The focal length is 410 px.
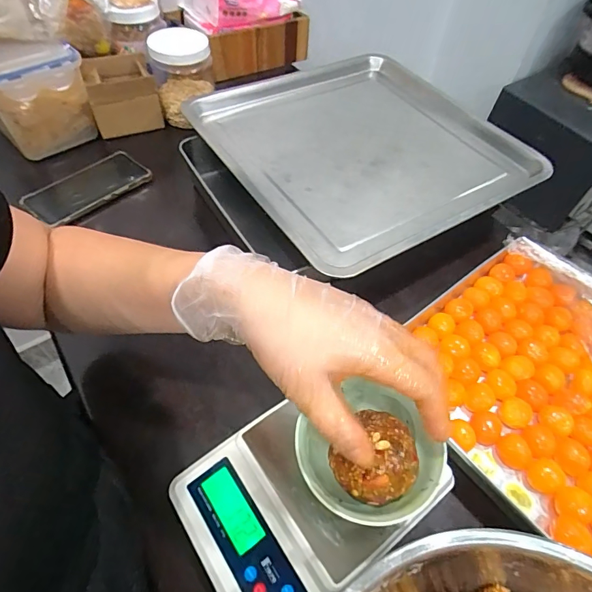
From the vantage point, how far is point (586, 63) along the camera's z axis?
1057mm

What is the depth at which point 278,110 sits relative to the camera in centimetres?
63.9

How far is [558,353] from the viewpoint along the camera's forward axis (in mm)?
451

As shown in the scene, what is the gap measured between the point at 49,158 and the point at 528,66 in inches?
63.25

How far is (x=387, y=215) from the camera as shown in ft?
1.647

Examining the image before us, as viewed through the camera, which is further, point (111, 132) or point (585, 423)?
point (111, 132)

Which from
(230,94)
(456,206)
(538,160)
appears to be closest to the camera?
(456,206)

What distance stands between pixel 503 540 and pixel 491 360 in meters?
0.219

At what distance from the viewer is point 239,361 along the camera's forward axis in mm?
438

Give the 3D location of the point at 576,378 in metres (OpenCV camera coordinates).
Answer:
(0.306, 0.089, 0.435)

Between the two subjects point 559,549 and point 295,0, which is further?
point 295,0

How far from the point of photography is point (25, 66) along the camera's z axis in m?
0.559

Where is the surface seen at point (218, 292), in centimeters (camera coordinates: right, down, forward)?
(-4.4, -0.2, 23.5)

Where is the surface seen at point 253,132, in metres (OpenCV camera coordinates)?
(-0.062, -0.242, 0.602)

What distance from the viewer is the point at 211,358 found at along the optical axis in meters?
0.445

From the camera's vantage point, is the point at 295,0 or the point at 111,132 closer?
the point at 111,132

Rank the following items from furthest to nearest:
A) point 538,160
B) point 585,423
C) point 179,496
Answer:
1. point 538,160
2. point 585,423
3. point 179,496

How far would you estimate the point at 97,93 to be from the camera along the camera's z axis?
62.2 centimetres

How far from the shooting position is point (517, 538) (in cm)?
26.4

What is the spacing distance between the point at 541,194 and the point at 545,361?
2.943 ft

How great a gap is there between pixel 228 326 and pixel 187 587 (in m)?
0.248

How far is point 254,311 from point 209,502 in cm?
20.6

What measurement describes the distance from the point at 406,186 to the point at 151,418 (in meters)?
0.417
